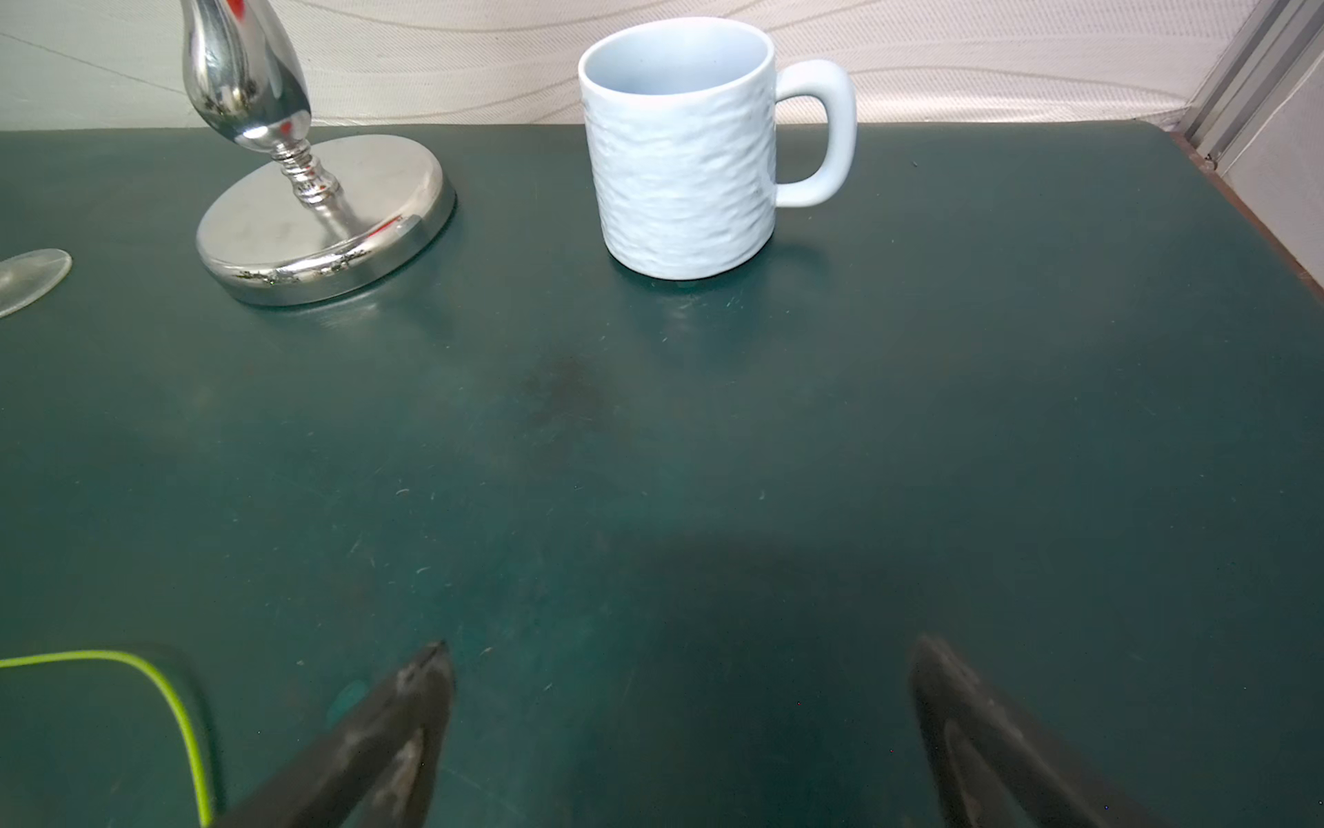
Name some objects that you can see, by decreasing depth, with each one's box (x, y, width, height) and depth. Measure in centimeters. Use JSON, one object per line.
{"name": "silver metal lamp", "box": [181, 0, 274, 305], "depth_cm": 29.0}
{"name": "light blue mug", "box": [579, 18, 277, 262], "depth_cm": 20.6}
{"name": "yellow-green cable", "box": [0, 650, 214, 178], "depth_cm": 14.0}

